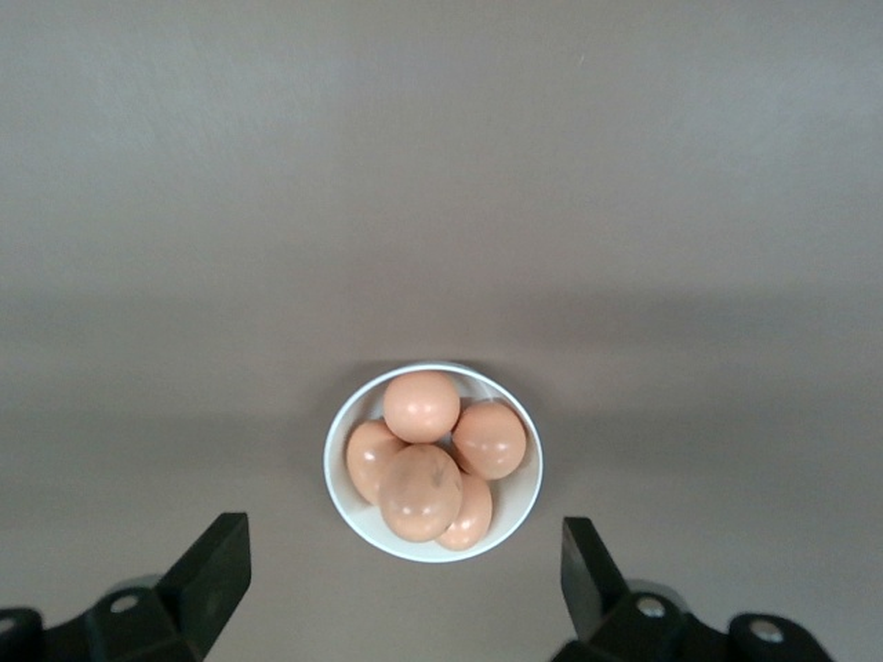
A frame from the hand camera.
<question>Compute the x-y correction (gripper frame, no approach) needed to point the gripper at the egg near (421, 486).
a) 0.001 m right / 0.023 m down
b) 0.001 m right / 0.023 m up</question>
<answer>a</answer>
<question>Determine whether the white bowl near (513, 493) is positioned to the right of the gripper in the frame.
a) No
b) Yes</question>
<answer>b</answer>
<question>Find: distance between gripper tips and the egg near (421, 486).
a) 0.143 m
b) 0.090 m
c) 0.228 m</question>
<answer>b</answer>
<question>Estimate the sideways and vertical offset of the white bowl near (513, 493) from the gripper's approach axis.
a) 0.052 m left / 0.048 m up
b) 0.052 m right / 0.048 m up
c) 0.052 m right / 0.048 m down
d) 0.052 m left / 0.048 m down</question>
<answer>c</answer>
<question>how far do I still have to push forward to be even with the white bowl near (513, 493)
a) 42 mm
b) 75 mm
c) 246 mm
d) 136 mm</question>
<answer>d</answer>
